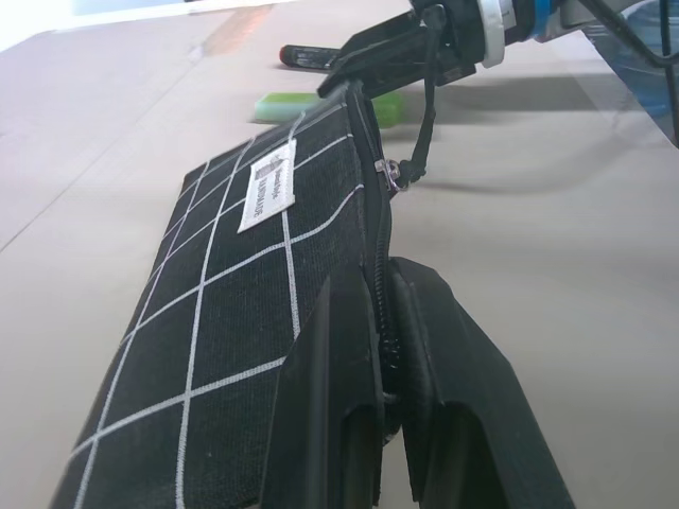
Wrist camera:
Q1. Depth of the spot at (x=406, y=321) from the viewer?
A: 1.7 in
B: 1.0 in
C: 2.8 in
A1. C

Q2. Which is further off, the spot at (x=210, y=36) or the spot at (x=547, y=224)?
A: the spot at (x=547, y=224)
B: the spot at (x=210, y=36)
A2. B

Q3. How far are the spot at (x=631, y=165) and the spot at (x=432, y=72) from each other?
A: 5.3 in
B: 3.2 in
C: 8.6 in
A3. A

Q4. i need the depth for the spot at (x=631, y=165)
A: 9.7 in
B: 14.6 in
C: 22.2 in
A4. A

